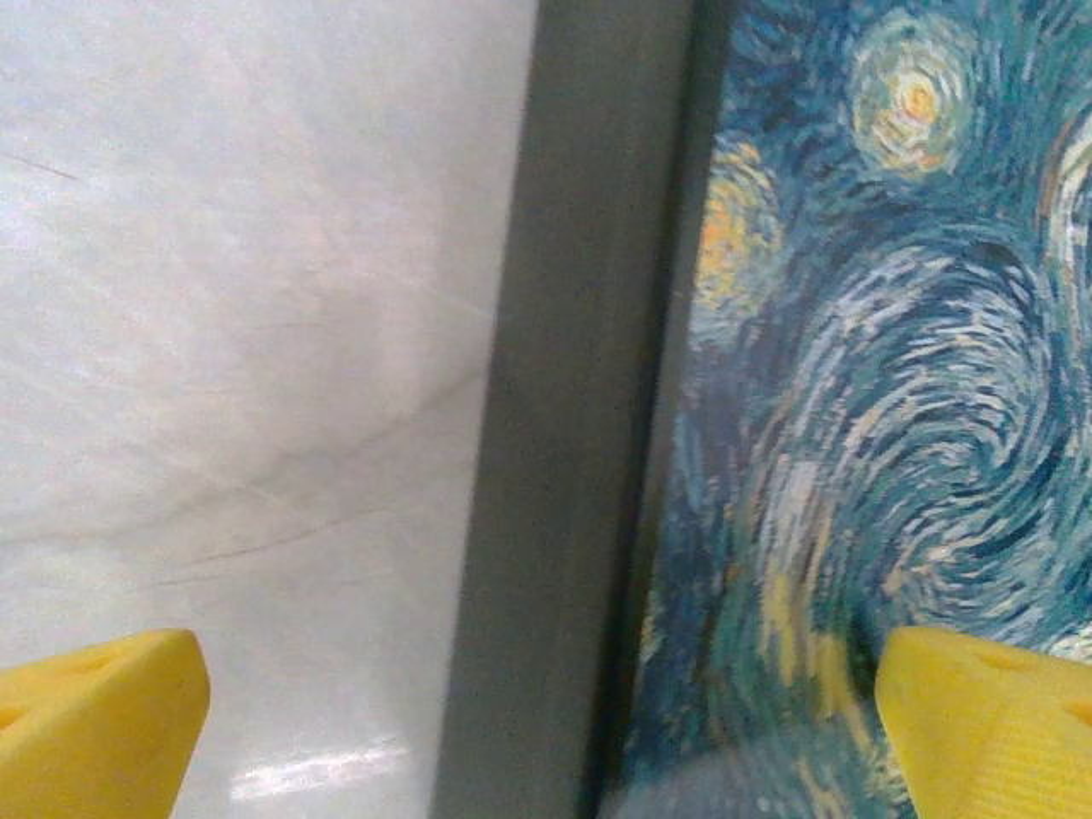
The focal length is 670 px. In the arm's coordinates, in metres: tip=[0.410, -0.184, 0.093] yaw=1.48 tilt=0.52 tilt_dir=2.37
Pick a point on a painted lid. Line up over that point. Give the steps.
Painted lid: at (888, 427)
Spot straight below the gripper: (438, 543)
Error right in the picture: about 0.047 m
Error up in the picture: about 0.032 m
Picture right, in the arm's axes = (cos(yaw), sin(yaw)) = (cos(1.48), sin(1.48)) = (0.091, 0.996)
Picture up, in the arm's axes = (-sin(yaw), cos(yaw)) = (-0.996, 0.091)
Move = error right * picture right + error up * picture up = 0.047 * (0.091, 0.996) + 0.032 * (-0.996, 0.091) = (-0.028, 0.050) m
Target = tip + move = (0.410, -0.184) + (-0.028, 0.050) = (0.382, -0.134) m
Distance to move = sqrt((-0.028)^2 + 0.050^2) = 0.057 m
Lined up already (within 0.02 m)? 0.057 >= 0.02, so no
